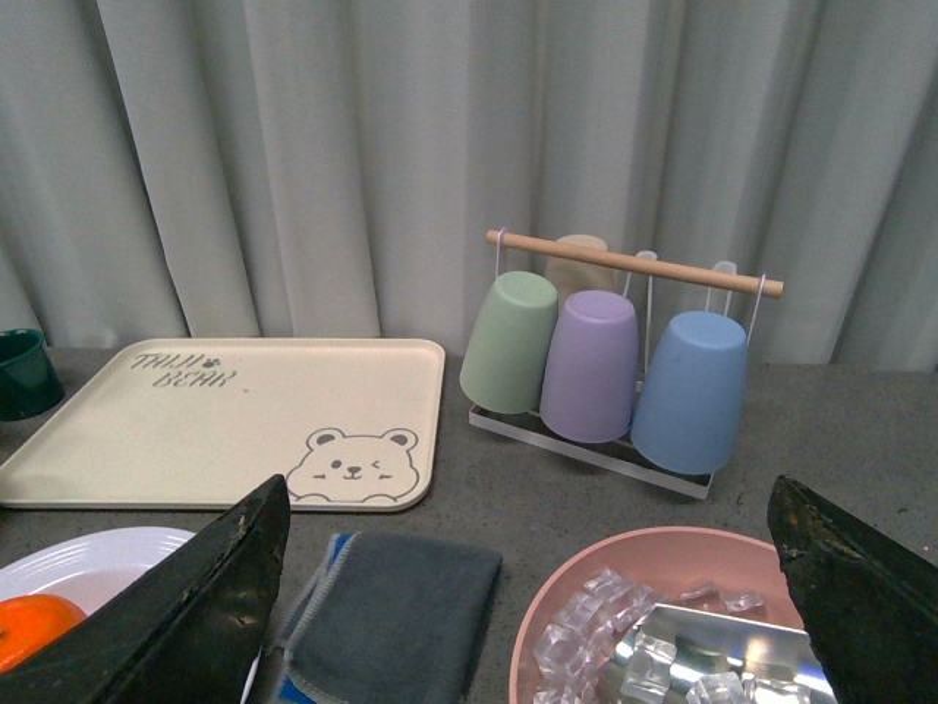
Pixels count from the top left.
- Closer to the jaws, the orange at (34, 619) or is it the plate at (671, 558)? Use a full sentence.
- Of the two candidates, the orange at (34, 619) and the plate at (671, 558), the one nearest the TCP is the plate.
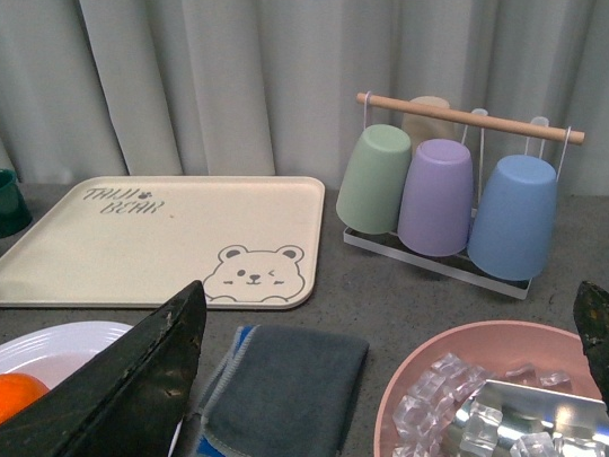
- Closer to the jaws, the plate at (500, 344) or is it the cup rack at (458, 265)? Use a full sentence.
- Of the two candidates, the plate at (500, 344) and the cup rack at (458, 265), the one nearest the TCP is the plate.
